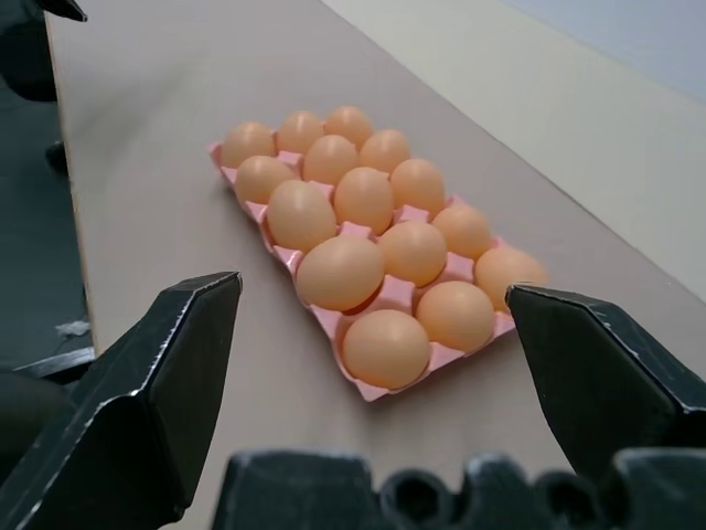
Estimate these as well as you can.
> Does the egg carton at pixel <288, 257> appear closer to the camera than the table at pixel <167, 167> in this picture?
yes
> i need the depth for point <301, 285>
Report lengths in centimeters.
23.1
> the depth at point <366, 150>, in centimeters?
32.8
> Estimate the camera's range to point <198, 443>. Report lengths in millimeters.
71
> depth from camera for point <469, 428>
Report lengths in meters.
0.220
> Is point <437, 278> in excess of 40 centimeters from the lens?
no
